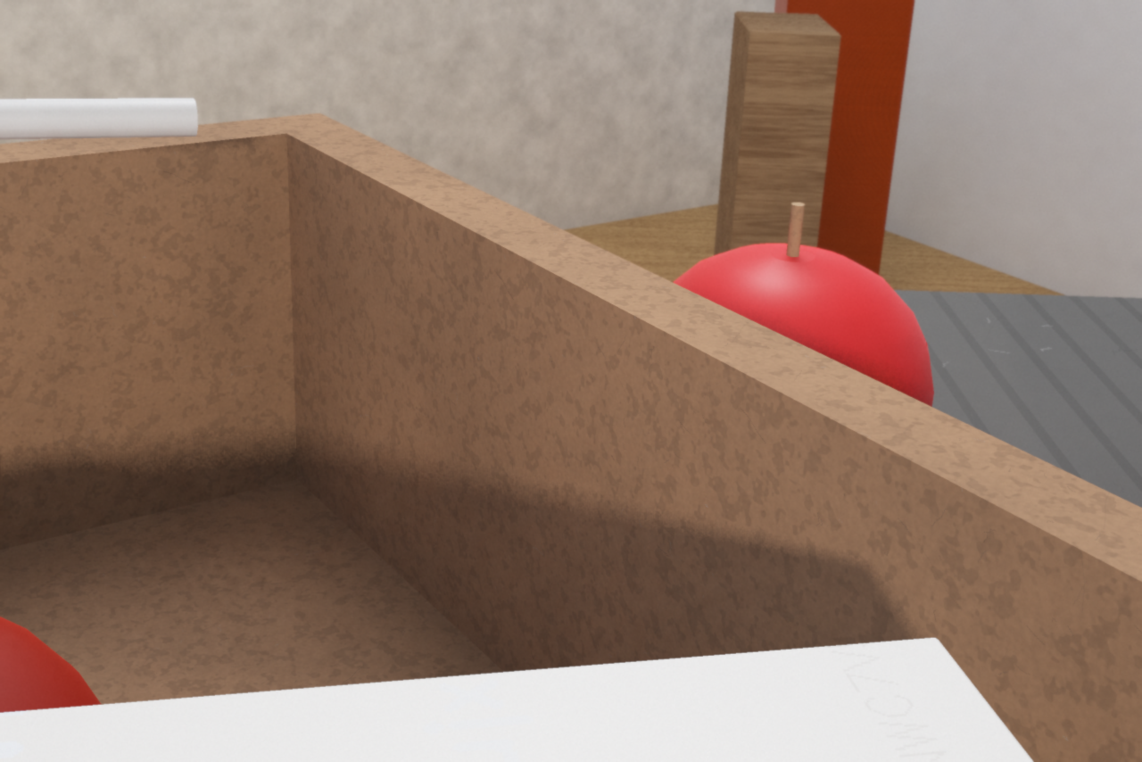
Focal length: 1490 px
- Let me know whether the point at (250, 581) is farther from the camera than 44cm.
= no
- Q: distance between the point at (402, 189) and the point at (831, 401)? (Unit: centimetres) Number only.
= 10.0
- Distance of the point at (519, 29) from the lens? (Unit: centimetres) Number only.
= 336.2
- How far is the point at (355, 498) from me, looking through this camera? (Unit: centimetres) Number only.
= 28.2
